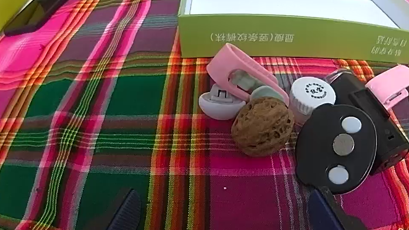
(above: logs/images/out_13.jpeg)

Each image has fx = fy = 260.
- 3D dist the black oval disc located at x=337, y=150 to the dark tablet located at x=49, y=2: 37.8 centimetres.
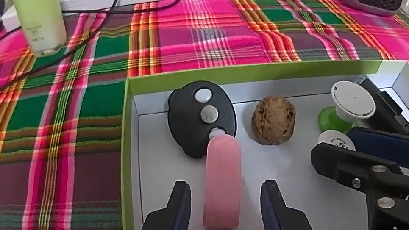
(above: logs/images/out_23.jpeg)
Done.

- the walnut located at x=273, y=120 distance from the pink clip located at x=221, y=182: 5.0 centimetres.
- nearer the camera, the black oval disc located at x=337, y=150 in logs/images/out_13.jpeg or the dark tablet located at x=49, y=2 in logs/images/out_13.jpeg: The black oval disc.
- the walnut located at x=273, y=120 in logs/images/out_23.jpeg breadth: 2.8 centimetres.
